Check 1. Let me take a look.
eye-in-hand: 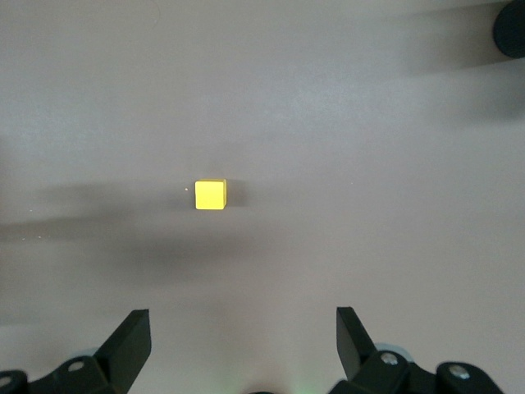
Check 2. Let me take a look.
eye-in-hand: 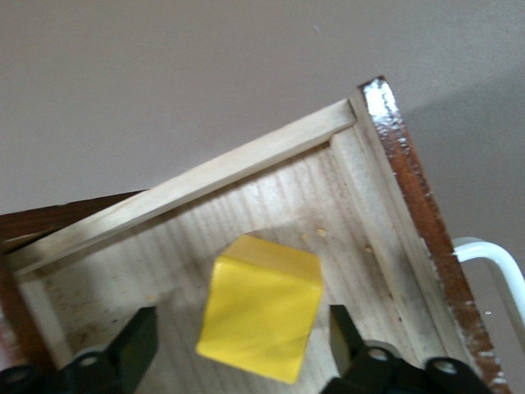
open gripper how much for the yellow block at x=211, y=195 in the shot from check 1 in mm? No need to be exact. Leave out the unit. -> 55
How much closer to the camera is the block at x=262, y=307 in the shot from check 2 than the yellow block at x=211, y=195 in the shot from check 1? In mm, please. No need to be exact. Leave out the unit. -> 414
